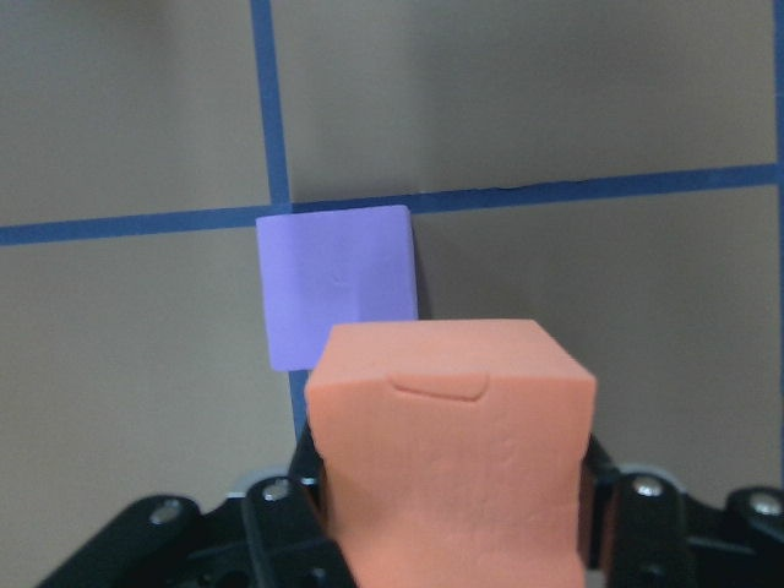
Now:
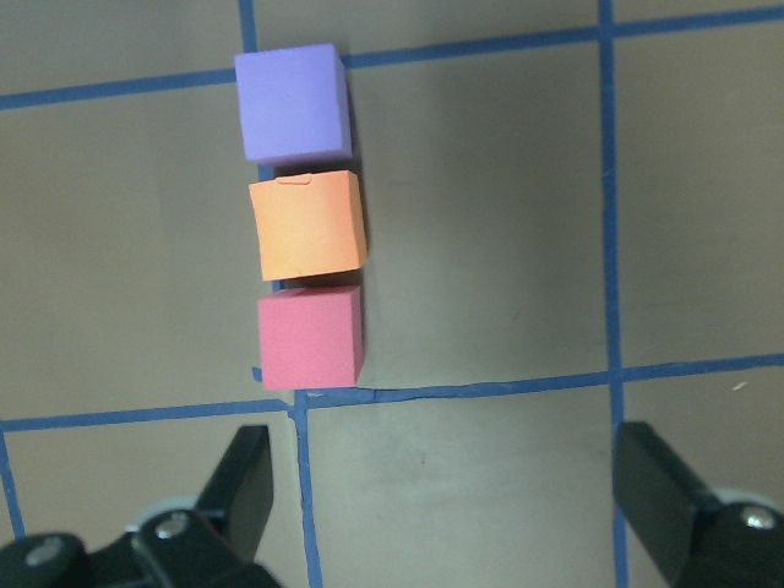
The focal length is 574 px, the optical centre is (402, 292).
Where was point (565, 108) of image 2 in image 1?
[725, 275]
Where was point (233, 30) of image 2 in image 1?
[253, 154]
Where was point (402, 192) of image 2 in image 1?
hidden
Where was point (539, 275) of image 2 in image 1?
hidden
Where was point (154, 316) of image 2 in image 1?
hidden
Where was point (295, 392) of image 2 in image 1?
out of view
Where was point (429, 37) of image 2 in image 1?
[532, 172]
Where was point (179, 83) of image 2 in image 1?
[175, 225]
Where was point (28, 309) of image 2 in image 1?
out of view
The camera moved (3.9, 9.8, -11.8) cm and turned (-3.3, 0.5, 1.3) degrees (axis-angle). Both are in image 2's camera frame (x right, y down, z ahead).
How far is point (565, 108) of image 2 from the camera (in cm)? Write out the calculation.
Same point in image 1: (725, 275)
Lens distortion: small
With the camera's turn undone = (725, 275) rotated by (3.3, -0.5, -1.3) degrees = (719, 235)
Disparity in x = 719 - 565 = 154 px
Pixels from centre = 719 - 402 = 317 px
Depth = (focal length * move right - pixels from centre * move ahead) / disparity = (574 * 3.9 - 317 * (-11.8)) / 154 = (2238.6 - (-3740.6)) / 154 = 5979.2 / 154 = 38.8 cm
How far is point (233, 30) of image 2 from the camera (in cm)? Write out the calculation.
Same point in image 1: (253, 154)
Lens distortion: small
With the camera's turn undone = (253, 154) rotated by (3.3, -0.5, -1.3) degrees = (242, 122)
Disparity in y = 122 - 30 = 92 px
Pixels from centre = 122 - 292 = -170 px
Depth = (focal length * move down - pixels from centre * move ahead) / disparity = (574 * 9.8 - (-170) * (-11.8)) / 92 = (5625.2 - 2006) / 92 = 3619.2 / 92 = 39.3 cm
